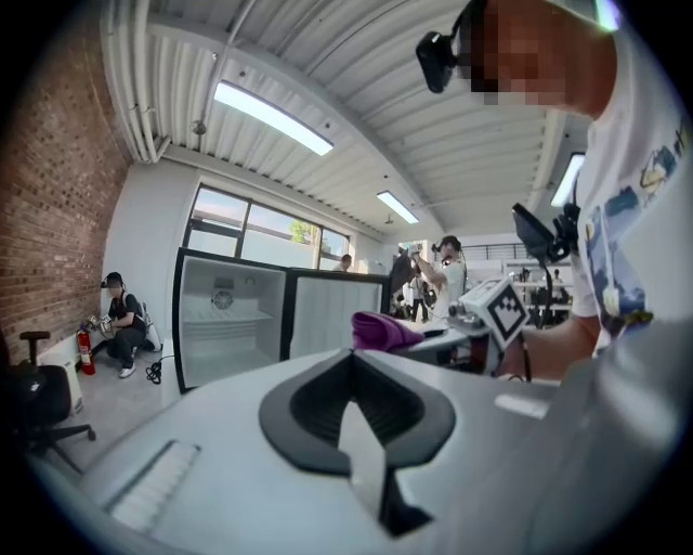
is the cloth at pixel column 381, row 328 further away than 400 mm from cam No.
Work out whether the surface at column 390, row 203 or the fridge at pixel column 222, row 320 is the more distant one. The surface at column 390, row 203.
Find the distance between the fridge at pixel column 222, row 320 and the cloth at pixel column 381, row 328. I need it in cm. Approximately 50.5 cm.
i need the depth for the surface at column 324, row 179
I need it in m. Approximately 2.366 m.
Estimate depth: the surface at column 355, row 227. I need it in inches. Approximately 152.7 in.
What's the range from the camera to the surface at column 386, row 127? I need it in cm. Approximately 131.5 cm.
